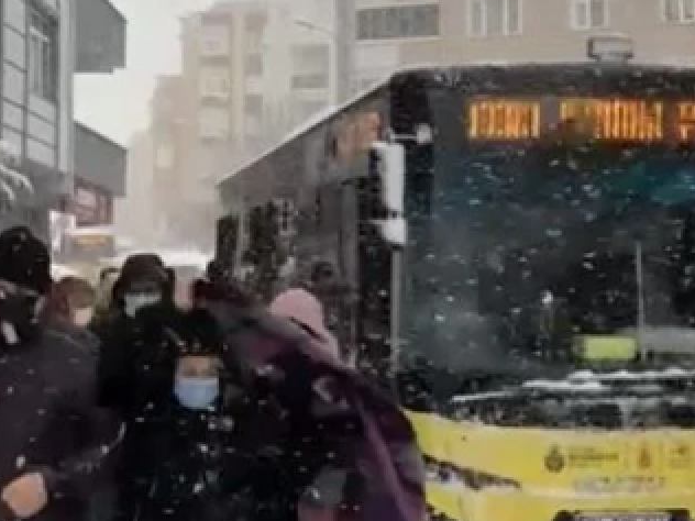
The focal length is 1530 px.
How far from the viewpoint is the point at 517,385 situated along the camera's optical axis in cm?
848

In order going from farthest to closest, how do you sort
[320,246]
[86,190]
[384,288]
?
[86,190] → [320,246] → [384,288]

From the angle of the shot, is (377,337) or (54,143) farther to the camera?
(54,143)

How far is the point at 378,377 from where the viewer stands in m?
8.82

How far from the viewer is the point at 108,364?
424cm

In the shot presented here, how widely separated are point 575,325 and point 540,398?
0.47 meters

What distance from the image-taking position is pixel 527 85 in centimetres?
893

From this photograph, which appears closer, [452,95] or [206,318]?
[206,318]

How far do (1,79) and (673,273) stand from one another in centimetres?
1936

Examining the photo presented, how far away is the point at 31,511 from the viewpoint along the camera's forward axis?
3.97 m

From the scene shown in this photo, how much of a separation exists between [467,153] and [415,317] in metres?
0.99

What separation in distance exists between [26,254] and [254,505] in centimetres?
94

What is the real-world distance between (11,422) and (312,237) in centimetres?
707

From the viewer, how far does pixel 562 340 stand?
8539 mm

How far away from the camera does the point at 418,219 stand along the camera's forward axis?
28.5 ft

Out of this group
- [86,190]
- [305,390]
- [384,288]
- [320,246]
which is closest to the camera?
[305,390]

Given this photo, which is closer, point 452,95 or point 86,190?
point 452,95

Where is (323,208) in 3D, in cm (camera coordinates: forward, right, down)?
(1070, -17, -36)

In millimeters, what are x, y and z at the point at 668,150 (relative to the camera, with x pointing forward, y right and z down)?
(8915, 1848, -637)

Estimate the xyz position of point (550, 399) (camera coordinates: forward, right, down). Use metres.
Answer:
(8.43, 1.11, 0.76)

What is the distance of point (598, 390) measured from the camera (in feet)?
27.7

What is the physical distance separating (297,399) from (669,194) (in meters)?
5.36

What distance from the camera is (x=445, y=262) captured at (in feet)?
28.5
